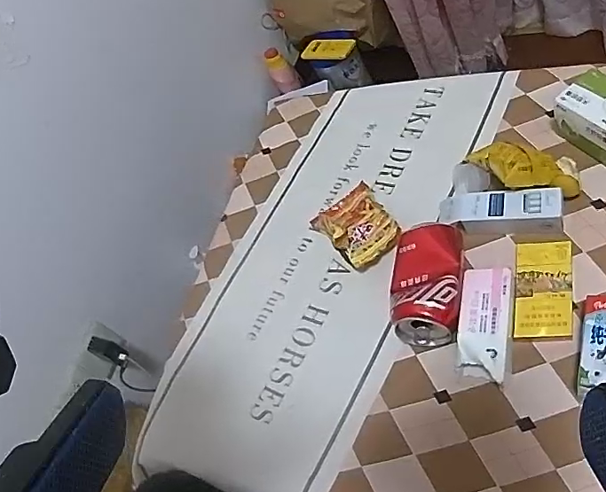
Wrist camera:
Input: Which is further into the scene, the white-blue box at [505, 208] or the low checked table at [445, 479]?
Output: The white-blue box
Input: What depth would a depth sensor at the camera report for the yellow box at [543, 290]?
Output: 47.6 cm
Input: Find the real distance, not the image one, between the low checked table at [445, 479] and the spot at [389, 393].
Output: 10.3 cm
Input: Measure the straight-line distance from the snack bag at [357, 230] to the yellow box at [543, 290].
Output: 21.7 cm
